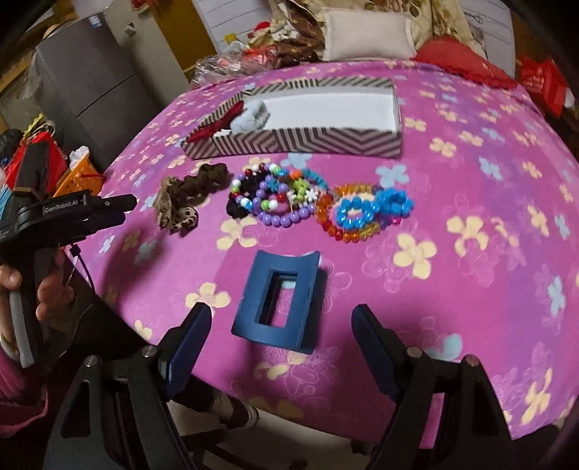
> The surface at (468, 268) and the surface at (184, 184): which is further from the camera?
the surface at (184, 184)
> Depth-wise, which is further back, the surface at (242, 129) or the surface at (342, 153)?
the surface at (242, 129)
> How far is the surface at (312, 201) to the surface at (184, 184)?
approximately 15.2 centimeters
